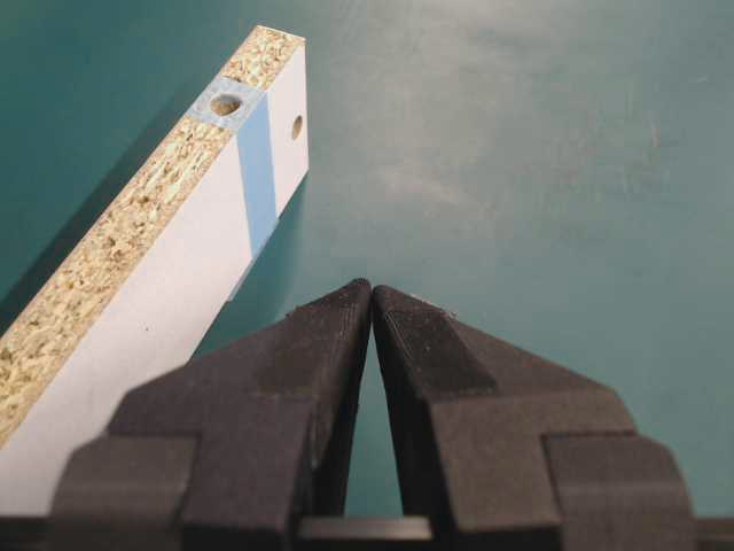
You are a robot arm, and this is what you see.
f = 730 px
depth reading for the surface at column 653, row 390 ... 8.4 in.
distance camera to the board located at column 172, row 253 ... 7.1 in.
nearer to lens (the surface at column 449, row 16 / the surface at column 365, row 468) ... The surface at column 365, row 468.
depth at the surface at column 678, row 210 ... 10.0 in.
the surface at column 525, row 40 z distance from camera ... 11.8 in.
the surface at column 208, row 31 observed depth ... 11.5 in.
